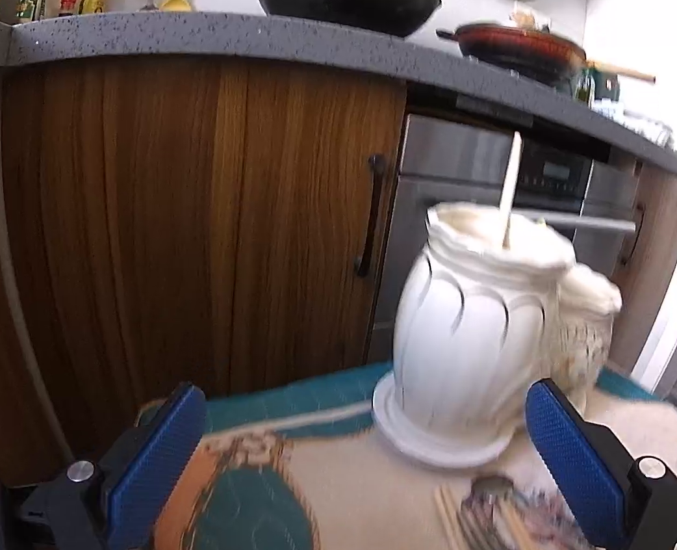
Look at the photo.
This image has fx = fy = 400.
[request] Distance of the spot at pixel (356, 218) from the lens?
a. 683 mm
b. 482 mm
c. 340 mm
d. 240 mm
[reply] b
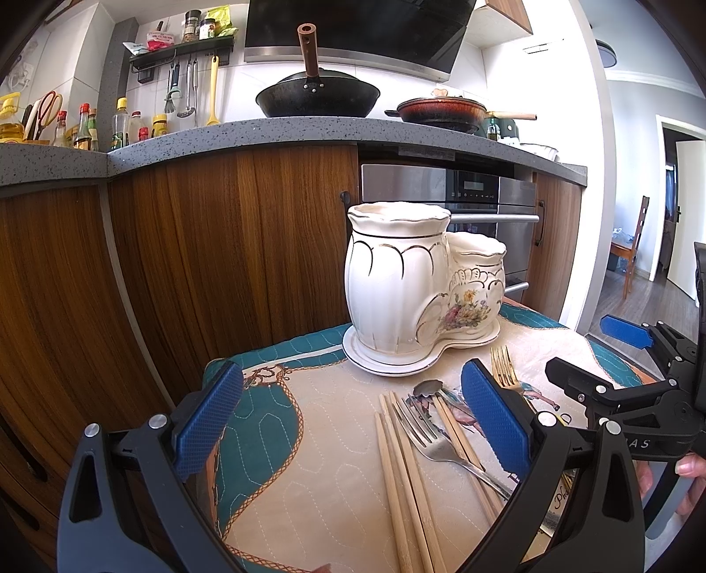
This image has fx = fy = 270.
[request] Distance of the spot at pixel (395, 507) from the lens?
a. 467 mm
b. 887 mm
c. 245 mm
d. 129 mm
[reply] d
